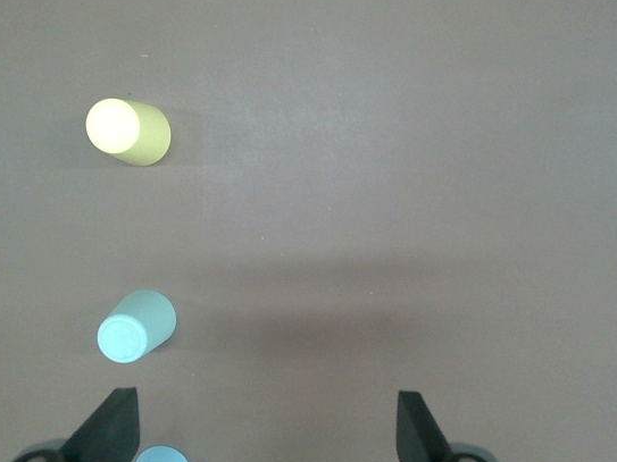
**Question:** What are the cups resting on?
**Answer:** A plain grey surface

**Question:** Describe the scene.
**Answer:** A plain grey surface is seen from above, with a pale yellow-green cup and a light teal cup on the left side. Part of a light blue round object shows at the bottom edge. Two black gripper fingers are spread apart at the bottom of the view.

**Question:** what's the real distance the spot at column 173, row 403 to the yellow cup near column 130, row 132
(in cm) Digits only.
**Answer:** 35.5

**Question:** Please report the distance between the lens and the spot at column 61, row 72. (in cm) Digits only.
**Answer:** 53.1

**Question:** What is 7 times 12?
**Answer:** 7 times 12 is 84.

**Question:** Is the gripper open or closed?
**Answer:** Open

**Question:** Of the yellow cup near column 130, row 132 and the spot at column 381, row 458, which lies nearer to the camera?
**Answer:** yellow cup near column 130, row 132

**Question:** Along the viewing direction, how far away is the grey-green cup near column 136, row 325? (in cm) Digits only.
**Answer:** 48.2

